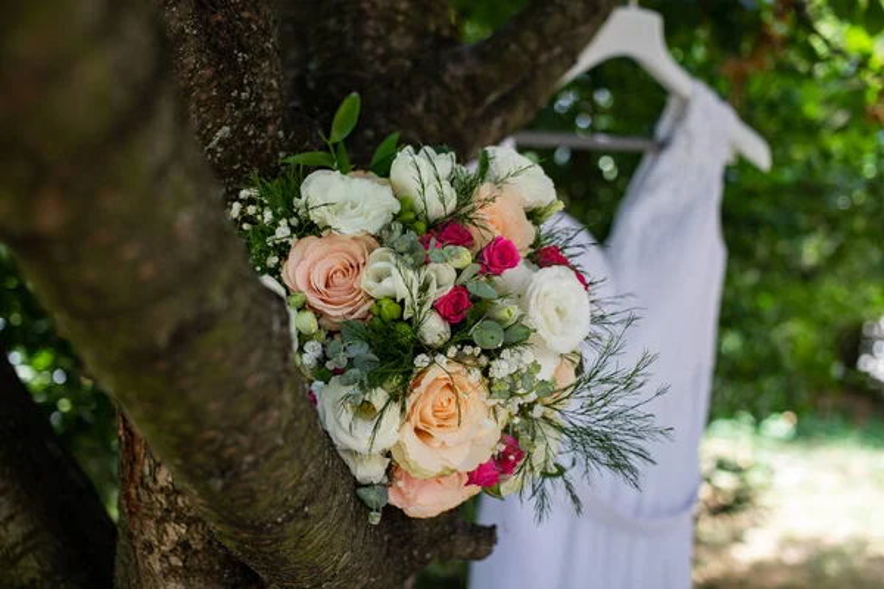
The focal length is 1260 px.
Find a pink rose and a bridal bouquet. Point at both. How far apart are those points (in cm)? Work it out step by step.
Pink rose: at (447, 423), depth ≈ 76.5 cm
Bridal bouquet: at (442, 323), depth ≈ 77.4 cm
Difference in the image plane ≈ 6.1 cm
Depth difference = 77.4 − 76.5 = 0.9 cm
Straight-line distance = √(difference in the image plane² + depth difference²) = √(6.1² + 0.9²) = 6.2 cm
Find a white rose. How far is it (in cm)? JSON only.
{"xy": [348, 202], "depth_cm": 78.1}
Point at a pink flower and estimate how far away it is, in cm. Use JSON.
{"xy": [429, 494], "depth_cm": 81.4}
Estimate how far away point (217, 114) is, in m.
0.822
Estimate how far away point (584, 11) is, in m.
1.081
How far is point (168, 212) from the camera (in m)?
0.551
